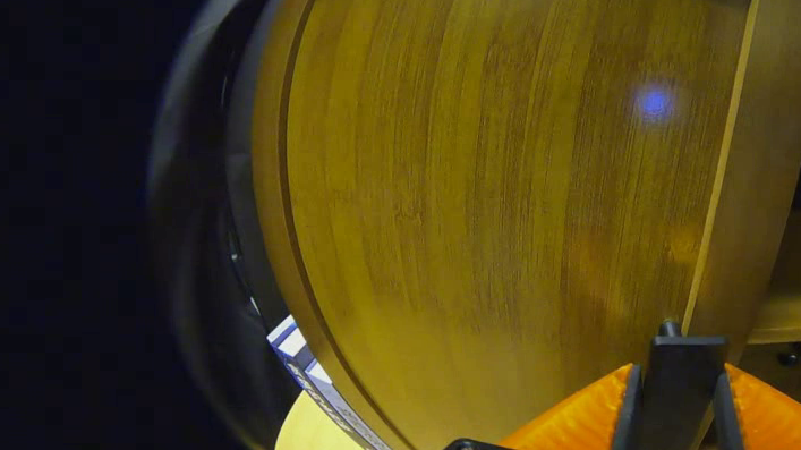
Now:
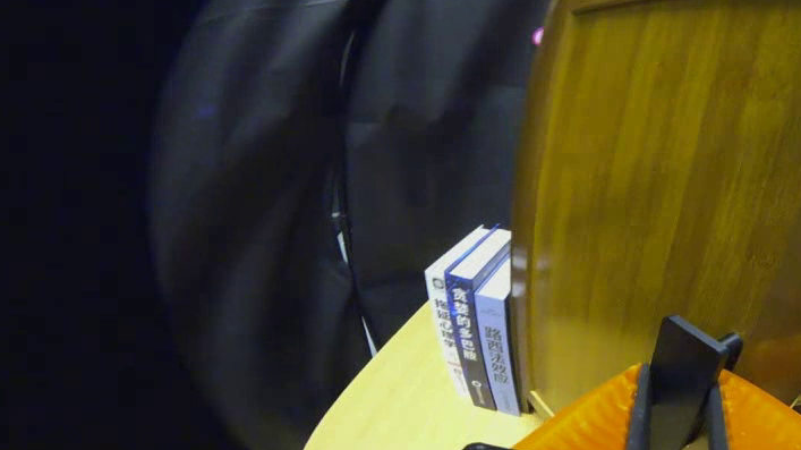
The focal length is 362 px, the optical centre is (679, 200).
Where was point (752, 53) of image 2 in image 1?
moved
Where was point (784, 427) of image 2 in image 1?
on the gripper
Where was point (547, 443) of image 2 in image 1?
on the gripper
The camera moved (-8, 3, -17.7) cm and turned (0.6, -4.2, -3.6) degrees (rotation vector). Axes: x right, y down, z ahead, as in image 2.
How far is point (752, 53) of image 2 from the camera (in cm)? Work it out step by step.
Match in image 1: it moved, so can't triangulate
Depth ≈ 13.7 cm
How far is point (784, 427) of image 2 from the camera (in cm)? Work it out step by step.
Match in image 1: it moves with the camera, so can't triangulate
Depth ≈ 8.4 cm
